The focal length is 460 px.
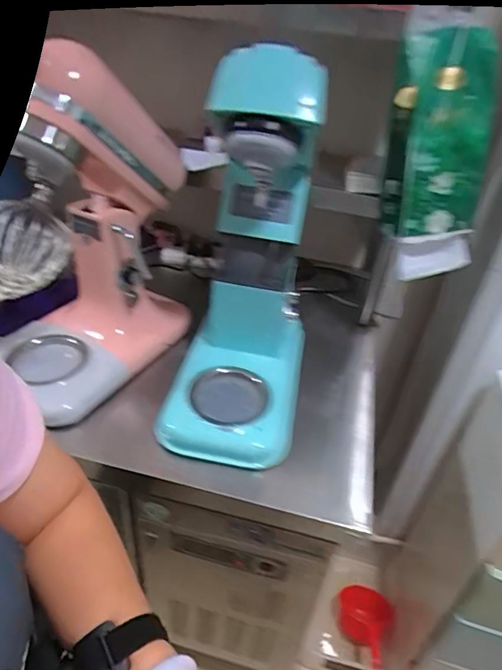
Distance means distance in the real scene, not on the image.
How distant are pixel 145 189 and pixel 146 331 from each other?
269 mm

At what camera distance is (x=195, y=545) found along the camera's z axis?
0.77 m

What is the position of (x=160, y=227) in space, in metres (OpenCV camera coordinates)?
(-0.268, -0.319, 1.347)

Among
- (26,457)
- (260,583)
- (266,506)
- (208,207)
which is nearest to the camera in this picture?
(26,457)

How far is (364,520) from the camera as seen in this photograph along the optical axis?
0.64 meters

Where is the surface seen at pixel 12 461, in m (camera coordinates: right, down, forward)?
(-0.154, 0.082, 0.295)

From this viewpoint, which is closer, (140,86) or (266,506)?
(266,506)

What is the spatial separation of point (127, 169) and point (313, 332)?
19.82 inches

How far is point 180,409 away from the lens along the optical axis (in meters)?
0.73

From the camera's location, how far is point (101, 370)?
2.710ft

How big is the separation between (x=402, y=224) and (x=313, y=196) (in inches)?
8.80

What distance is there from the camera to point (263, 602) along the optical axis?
828 mm

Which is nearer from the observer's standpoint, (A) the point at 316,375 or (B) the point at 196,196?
(A) the point at 316,375

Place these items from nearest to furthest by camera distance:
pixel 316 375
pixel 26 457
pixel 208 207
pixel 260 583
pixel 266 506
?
pixel 26 457 → pixel 266 506 → pixel 260 583 → pixel 316 375 → pixel 208 207

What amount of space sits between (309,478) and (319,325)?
40.7 centimetres

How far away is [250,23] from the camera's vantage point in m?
0.63

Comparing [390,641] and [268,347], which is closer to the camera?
[268,347]

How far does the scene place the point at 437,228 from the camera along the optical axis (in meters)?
0.81

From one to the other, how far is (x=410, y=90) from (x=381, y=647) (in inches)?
51.24

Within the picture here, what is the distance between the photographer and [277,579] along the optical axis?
2.525 feet

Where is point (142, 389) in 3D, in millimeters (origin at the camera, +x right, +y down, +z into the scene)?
(-203, 102, 850)

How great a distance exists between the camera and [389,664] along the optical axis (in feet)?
3.79

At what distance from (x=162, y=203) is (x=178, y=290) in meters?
0.41
